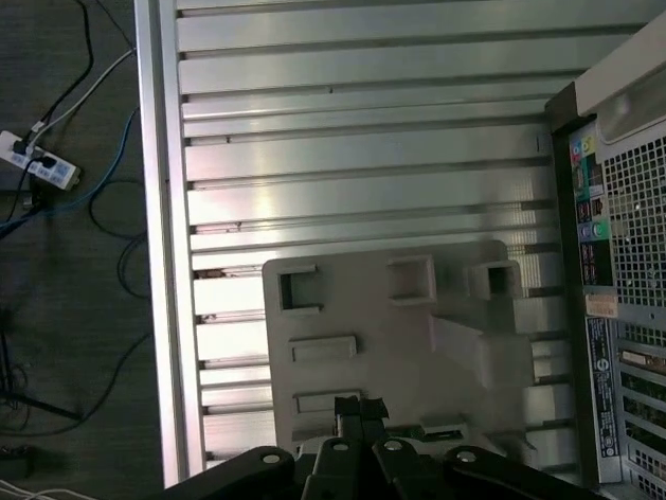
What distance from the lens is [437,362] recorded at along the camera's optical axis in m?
0.36

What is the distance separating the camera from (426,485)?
91 millimetres

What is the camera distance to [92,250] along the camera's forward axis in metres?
1.19

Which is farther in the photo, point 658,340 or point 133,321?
point 133,321

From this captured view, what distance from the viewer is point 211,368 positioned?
0.37m

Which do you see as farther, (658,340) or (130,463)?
(130,463)

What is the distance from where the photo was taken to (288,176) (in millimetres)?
379

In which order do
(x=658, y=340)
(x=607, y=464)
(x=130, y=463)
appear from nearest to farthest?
(x=658, y=340), (x=607, y=464), (x=130, y=463)

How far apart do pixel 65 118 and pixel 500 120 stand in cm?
127.7

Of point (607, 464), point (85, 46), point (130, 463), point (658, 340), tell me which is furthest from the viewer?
point (85, 46)

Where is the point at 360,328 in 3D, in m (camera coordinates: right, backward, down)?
(0.024, -0.361, 0.068)

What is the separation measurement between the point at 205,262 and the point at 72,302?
102.9cm

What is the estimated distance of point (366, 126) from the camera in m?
0.38

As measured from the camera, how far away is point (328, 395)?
0.35 m

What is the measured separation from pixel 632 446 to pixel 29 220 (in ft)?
4.66

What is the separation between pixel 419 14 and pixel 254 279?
0.933ft

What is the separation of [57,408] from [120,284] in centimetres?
36.7

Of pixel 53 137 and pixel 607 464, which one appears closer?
pixel 607 464

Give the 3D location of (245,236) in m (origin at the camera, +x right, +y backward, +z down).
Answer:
(-0.078, -0.374, -0.012)

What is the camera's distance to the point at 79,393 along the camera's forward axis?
1.16 metres

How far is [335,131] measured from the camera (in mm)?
382

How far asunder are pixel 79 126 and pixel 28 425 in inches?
33.87

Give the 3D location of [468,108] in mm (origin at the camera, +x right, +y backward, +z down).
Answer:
(123, -382, -128)
